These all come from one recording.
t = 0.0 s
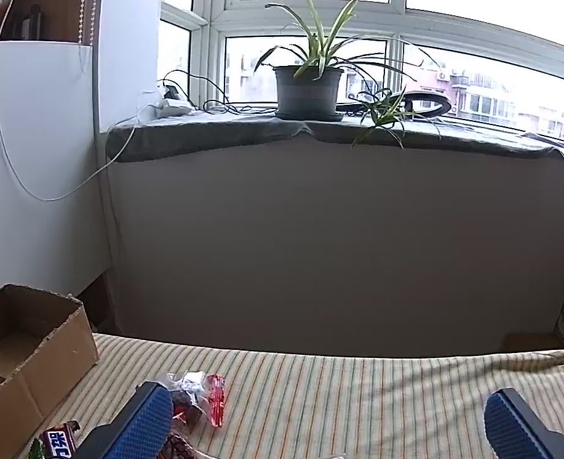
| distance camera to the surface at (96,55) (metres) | 0.705 |
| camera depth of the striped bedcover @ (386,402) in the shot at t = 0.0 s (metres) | 0.291 |
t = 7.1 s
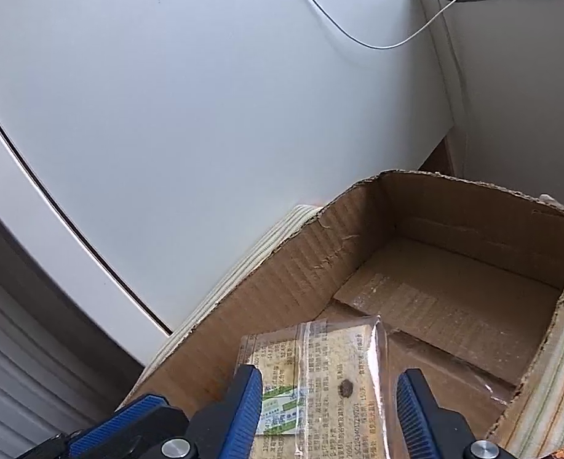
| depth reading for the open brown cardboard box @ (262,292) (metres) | 0.250 |
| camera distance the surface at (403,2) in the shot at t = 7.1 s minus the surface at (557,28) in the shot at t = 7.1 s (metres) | 0.108 |
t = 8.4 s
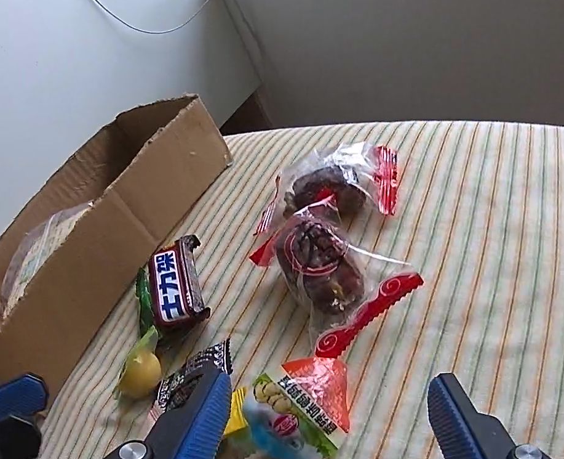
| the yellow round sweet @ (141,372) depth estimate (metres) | 0.172 |
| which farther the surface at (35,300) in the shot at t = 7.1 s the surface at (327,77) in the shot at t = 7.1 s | surface at (327,77) in the shot at t = 7.1 s |
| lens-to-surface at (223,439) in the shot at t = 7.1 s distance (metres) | 0.077 |
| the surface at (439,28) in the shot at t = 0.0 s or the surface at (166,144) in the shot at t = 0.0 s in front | surface at (166,144) in the shot at t = 0.0 s |
